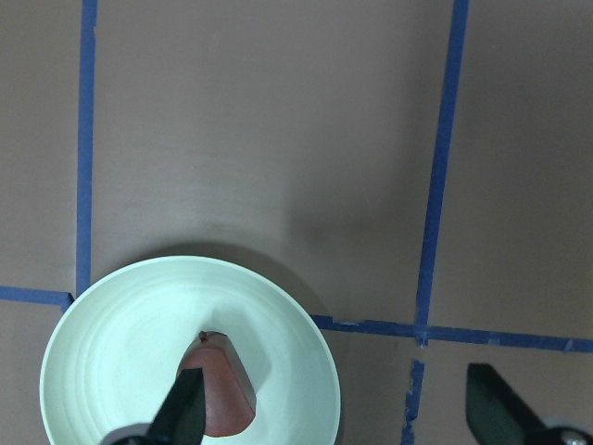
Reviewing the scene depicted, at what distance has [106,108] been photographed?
0.947ft

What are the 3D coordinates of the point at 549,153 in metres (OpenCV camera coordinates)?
(0.169, -0.048, 0.289)

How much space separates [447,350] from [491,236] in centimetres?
8.7

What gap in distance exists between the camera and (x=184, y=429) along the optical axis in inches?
4.82

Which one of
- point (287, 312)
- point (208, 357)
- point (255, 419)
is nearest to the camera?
point (208, 357)

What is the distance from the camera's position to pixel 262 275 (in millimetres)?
301

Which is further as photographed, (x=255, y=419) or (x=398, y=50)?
(x=255, y=419)

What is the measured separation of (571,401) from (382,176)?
0.216 metres

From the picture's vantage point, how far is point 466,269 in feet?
0.984

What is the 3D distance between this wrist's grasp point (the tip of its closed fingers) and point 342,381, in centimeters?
16.2

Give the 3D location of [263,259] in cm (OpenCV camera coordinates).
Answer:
(-2.5, 2.4, 30.0)

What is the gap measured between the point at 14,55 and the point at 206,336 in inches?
8.92

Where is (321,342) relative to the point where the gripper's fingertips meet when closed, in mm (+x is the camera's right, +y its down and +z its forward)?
(2, 19, 117)

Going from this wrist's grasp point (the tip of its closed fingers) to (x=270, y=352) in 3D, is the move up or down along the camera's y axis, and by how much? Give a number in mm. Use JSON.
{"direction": "down", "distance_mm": 33}

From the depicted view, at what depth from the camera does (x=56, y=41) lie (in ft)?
0.931

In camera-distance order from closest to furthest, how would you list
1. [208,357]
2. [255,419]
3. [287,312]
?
[208,357], [287,312], [255,419]

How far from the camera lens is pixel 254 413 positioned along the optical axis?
276mm

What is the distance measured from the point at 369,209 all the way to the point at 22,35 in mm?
259

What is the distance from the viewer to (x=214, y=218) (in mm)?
297

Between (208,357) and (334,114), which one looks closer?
(208,357)

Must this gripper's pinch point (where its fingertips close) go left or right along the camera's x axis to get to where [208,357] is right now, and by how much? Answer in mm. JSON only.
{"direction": "left", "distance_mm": 69}

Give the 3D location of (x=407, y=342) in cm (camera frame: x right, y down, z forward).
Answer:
(7.7, 8.4, 30.7)

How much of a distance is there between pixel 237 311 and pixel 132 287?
73mm

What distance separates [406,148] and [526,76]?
0.299 feet

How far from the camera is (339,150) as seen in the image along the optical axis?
0.954ft

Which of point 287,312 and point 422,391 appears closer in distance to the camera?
point 287,312

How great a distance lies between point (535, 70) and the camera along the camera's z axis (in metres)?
0.283
